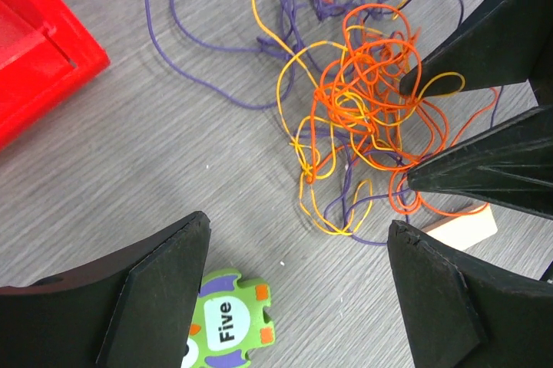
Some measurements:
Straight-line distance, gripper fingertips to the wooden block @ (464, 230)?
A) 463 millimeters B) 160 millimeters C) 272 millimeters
B
